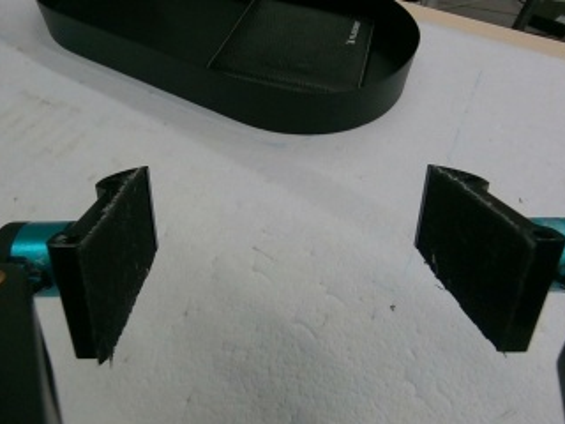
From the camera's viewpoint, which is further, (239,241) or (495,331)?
(239,241)

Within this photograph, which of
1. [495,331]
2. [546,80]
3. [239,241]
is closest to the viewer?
[495,331]

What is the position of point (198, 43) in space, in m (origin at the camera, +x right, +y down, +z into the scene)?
(-0.063, -0.126, 0.282)

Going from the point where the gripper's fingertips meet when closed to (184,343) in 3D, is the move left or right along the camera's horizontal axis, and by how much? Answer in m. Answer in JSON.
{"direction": "left", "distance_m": 0.039}

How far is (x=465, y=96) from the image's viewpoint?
10.32 inches

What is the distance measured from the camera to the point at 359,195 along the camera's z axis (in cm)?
20.2

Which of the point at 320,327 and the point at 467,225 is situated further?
the point at 320,327

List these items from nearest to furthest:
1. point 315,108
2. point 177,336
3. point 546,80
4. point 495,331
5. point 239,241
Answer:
point 495,331, point 177,336, point 239,241, point 315,108, point 546,80

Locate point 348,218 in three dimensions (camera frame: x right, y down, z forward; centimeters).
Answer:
(3.2, 0.3, 19.3)

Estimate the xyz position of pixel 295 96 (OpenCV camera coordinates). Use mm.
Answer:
(7, -62, 208)

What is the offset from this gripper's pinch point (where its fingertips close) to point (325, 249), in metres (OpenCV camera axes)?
(0.019, 0.011, 0.067)

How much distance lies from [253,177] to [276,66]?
0.274ft

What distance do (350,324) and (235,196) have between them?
0.083 meters

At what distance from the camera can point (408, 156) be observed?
0.732 ft

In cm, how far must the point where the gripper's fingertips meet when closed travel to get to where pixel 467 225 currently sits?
4.7

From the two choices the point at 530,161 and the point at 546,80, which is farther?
the point at 546,80

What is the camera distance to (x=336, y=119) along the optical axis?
22.2 cm

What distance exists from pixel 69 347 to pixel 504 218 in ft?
0.496

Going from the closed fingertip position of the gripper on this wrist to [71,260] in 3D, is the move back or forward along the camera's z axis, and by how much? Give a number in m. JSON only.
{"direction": "back", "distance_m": 0.043}

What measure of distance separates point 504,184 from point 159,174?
185 millimetres

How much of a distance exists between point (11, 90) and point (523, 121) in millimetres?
328

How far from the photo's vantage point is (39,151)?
0.206 meters

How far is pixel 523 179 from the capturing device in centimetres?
21.8

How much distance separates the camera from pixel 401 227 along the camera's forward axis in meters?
0.191

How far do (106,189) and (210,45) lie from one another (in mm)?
224

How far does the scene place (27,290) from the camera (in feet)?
0.208

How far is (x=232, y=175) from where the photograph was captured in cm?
20.4
